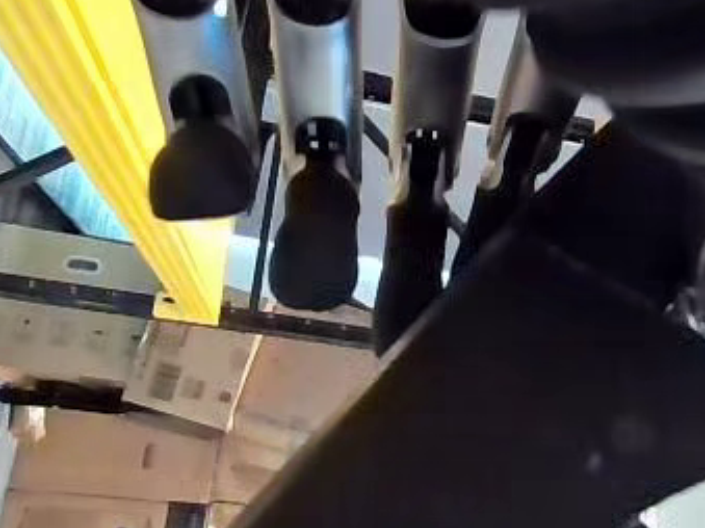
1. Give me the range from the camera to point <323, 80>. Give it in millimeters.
136 millimeters
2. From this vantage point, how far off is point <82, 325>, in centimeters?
134.0 centimeters
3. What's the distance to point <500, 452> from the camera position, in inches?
4.4 inches
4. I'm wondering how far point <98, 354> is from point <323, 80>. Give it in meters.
1.326 meters
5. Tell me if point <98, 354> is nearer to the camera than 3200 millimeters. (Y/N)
Y
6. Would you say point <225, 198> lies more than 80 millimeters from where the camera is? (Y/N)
Y
